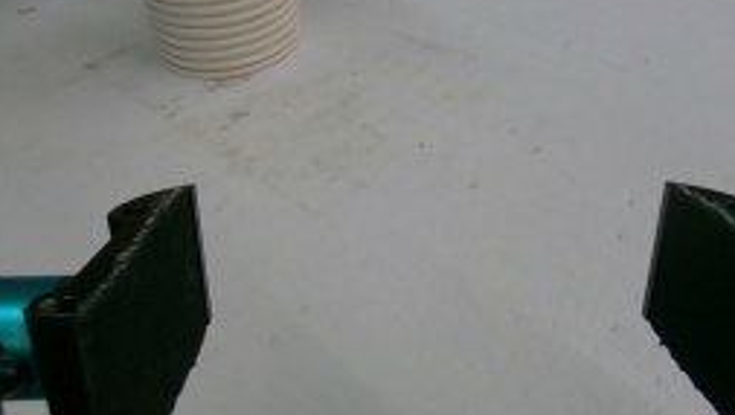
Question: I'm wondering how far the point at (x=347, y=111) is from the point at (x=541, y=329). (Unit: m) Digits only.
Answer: 0.134

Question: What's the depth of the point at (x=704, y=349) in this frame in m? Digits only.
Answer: 0.094

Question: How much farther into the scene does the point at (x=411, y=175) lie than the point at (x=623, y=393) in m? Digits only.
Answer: 0.074

